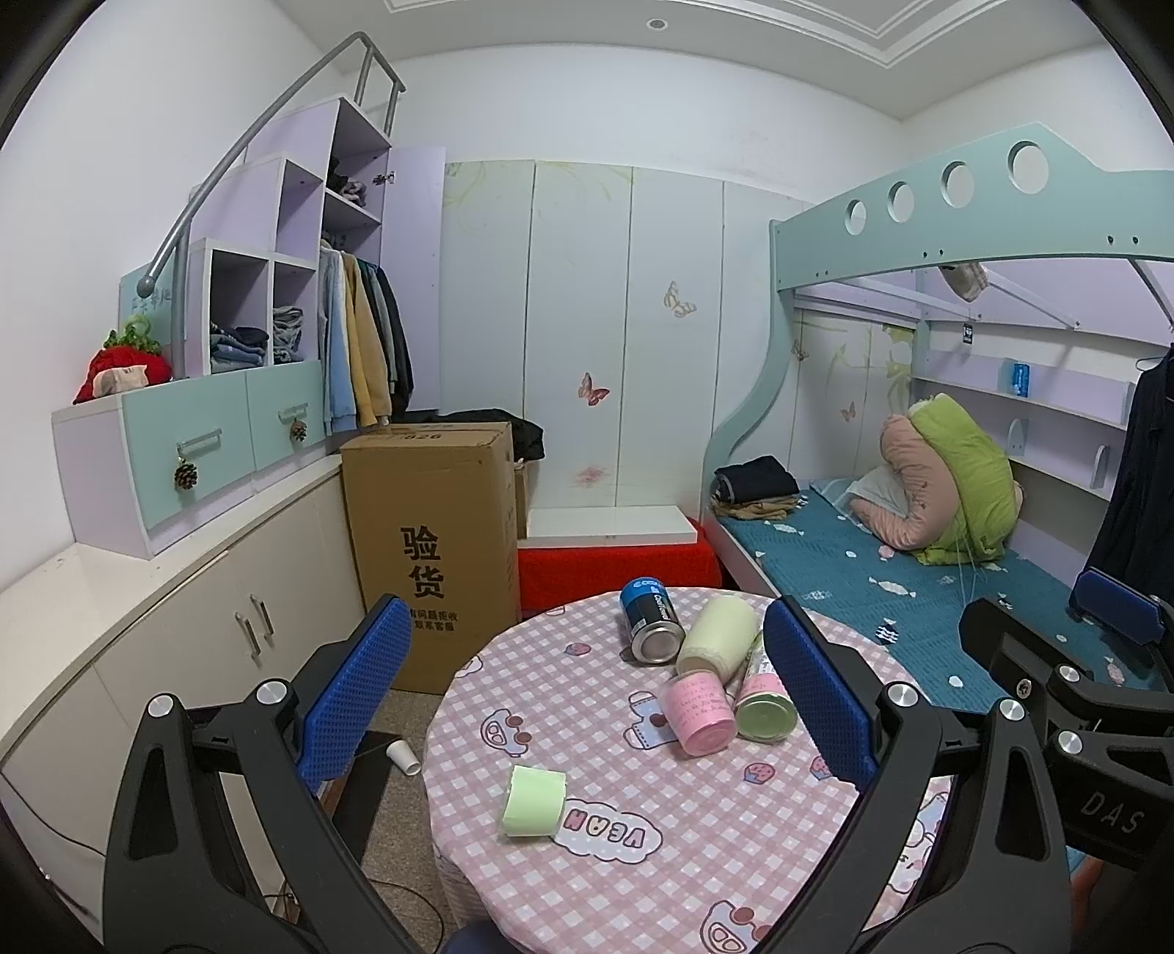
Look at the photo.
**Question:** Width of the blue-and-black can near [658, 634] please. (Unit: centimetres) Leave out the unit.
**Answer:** 5.6

